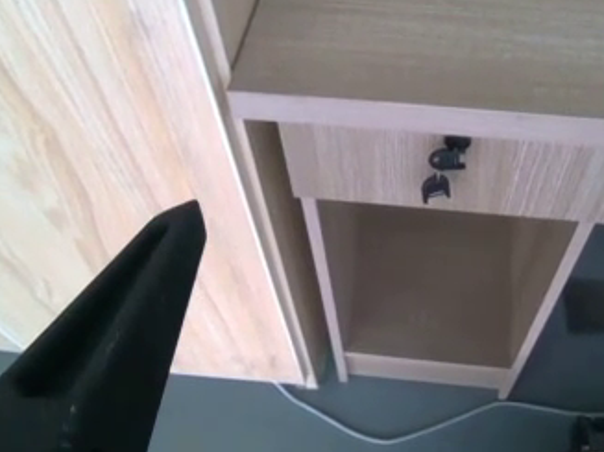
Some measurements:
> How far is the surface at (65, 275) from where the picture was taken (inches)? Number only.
30.6
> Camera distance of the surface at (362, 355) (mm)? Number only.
963
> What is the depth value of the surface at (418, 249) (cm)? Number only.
105.4
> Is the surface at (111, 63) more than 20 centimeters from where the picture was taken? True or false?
true
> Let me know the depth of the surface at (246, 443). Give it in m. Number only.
1.035
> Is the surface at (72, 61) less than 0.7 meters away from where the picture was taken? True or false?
true
